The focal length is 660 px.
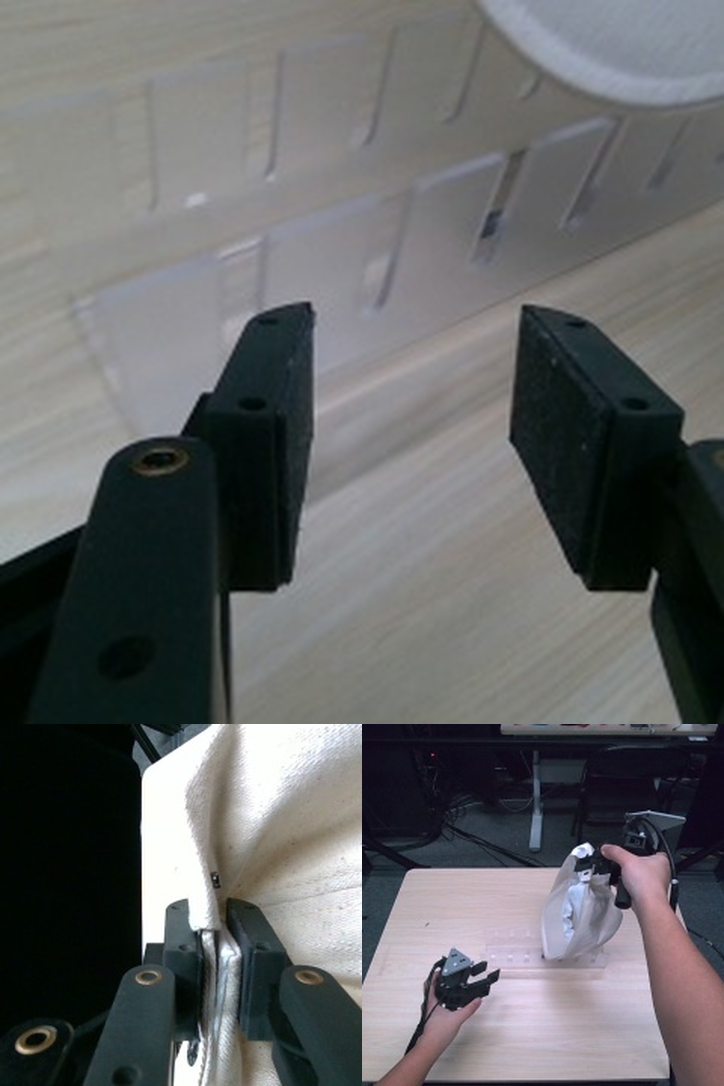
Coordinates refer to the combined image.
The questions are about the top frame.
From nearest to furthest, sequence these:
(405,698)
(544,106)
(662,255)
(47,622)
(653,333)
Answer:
(47,622)
(405,698)
(653,333)
(662,255)
(544,106)

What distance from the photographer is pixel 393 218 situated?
154 millimetres

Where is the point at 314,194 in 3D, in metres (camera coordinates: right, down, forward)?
(-0.017, -0.061, 0.239)

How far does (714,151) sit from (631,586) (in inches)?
7.87

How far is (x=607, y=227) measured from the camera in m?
0.228

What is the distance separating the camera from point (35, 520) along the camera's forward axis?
0.166 metres

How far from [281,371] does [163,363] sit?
0.212 feet

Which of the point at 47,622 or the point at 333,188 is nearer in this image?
the point at 47,622

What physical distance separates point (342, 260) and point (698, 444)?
9.6 cm

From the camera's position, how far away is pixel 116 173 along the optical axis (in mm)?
193

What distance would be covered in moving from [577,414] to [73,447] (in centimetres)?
14.2

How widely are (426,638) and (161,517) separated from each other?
111mm

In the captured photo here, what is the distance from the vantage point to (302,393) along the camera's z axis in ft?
0.326

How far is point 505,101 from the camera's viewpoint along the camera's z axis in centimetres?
25.8

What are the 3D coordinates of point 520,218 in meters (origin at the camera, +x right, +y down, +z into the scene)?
(0.046, -0.041, 0.188)

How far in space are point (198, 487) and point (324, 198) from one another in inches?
7.44

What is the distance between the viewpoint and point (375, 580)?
164mm

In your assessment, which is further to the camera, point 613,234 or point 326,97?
point 613,234

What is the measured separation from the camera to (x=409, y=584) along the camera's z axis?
0.540ft

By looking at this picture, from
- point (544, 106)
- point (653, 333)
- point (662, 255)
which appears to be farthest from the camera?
point (544, 106)

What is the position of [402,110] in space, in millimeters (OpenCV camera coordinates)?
(14, -89, 231)

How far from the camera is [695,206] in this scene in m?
0.262

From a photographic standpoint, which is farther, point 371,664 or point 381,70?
point 381,70
